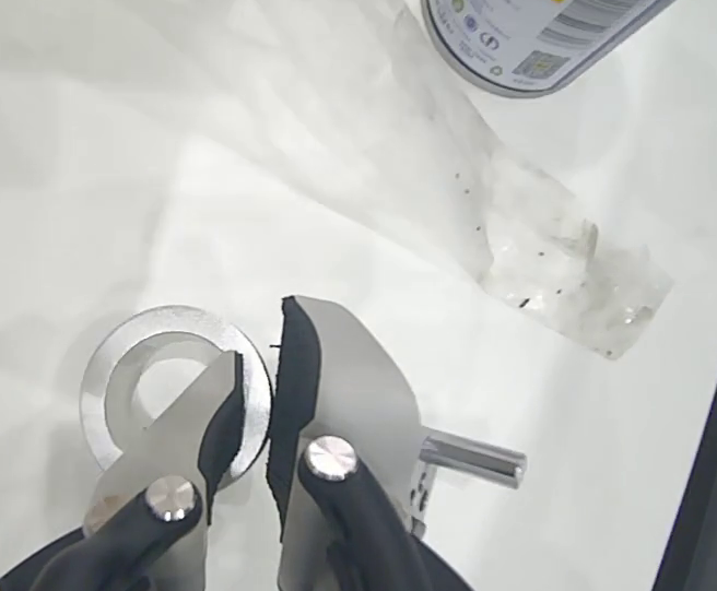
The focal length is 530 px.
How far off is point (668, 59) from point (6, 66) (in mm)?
231

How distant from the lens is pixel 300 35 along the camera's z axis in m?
0.177

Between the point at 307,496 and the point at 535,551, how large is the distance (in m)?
0.124

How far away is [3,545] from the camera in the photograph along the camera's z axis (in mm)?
126

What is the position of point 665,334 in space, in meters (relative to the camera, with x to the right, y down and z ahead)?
(0.103, 0.014, 0.199)

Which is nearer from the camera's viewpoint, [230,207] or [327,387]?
[327,387]

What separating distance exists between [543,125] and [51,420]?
188 mm

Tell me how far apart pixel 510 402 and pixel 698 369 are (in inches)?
2.86

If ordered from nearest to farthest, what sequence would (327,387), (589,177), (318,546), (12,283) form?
(318,546) → (327,387) → (12,283) → (589,177)

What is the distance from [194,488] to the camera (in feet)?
0.254

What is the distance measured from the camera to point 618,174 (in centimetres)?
20.3

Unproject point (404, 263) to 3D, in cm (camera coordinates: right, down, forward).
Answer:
(1.3, -1.0, 17.5)

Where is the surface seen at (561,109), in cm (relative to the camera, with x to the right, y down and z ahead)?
(6.8, -6.3, 20.1)

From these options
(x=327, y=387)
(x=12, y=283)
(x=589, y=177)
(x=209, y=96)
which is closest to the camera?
(x=327, y=387)

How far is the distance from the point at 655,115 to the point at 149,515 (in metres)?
0.218

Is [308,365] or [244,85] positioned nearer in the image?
[308,365]

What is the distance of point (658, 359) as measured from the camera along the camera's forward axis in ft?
0.647

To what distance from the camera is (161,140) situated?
0.158 meters

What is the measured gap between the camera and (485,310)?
0.181m

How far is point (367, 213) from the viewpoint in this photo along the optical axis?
0.571 feet

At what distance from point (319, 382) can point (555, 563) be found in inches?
4.86

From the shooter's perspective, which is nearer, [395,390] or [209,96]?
[395,390]

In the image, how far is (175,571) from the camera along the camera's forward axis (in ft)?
0.245
